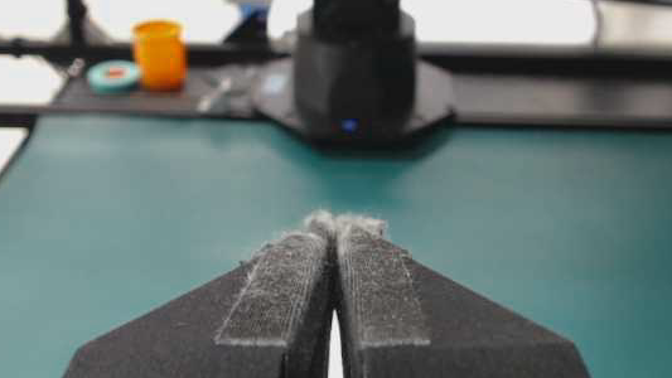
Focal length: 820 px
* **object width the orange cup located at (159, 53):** 6 cm
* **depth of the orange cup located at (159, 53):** 88 cm
